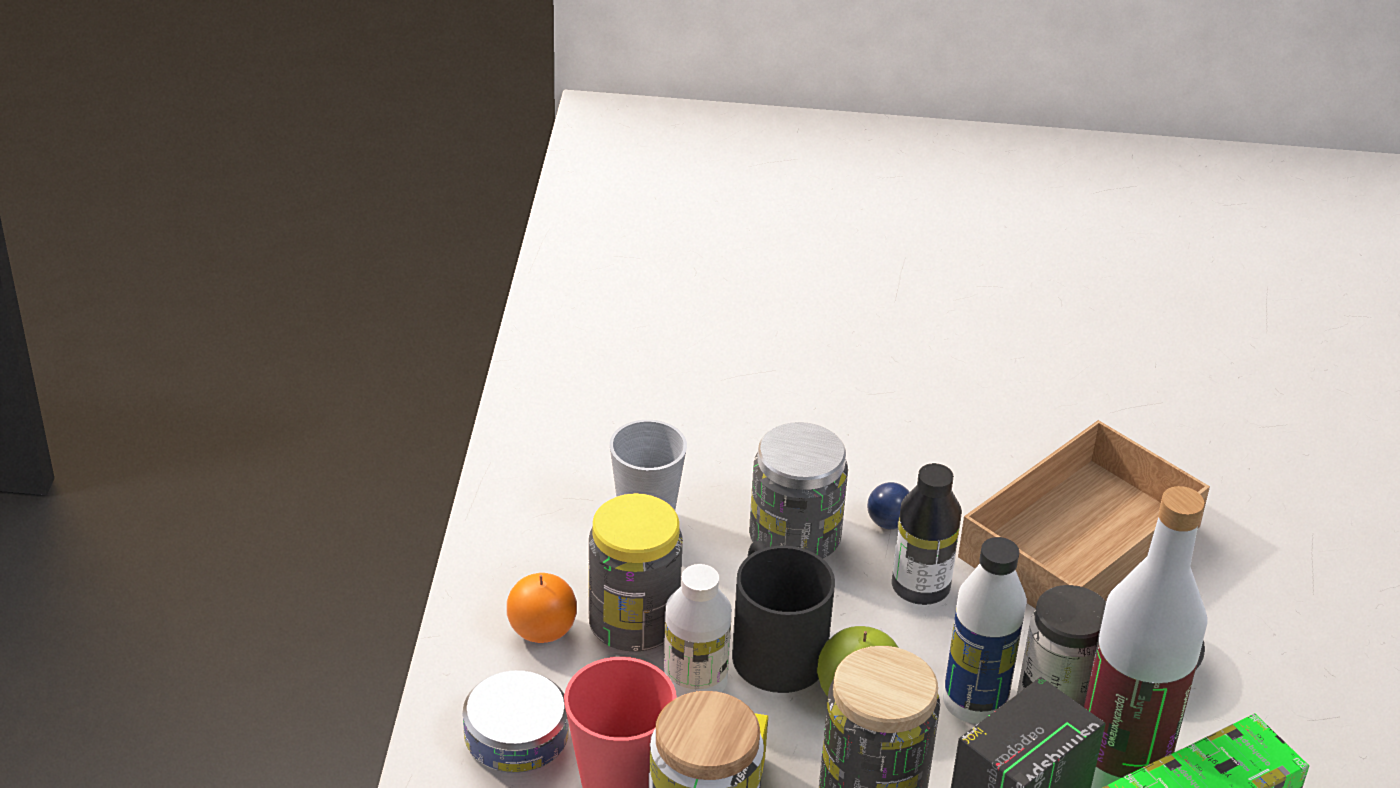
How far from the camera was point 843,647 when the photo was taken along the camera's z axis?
1776 mm

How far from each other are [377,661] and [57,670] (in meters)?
0.400

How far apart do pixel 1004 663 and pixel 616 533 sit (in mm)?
332

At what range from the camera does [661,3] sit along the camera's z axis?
2.456 m

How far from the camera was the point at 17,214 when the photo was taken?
3504 mm

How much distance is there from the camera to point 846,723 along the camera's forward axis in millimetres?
1619

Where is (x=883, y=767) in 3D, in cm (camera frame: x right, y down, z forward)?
(13.7, 27.8, 162.6)

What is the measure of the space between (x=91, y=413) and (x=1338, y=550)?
1.860 m

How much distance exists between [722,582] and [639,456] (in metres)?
0.138

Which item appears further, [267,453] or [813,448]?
[267,453]

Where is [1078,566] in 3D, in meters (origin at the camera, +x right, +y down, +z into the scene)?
(0.338, 0.154, 1.945)

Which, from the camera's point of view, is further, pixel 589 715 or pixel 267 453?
pixel 267 453

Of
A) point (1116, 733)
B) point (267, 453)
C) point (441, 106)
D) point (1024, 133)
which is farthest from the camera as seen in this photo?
point (441, 106)

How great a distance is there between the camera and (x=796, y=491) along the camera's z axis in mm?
1882

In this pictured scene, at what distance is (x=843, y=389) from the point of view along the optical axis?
213.1 cm

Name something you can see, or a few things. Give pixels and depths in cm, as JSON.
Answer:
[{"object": "jar", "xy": [706, 744], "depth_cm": 159.8}, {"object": "mug", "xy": [776, 636], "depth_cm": 177.8}]

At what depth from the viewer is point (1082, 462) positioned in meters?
2.044

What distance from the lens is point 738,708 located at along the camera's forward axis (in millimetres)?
1626
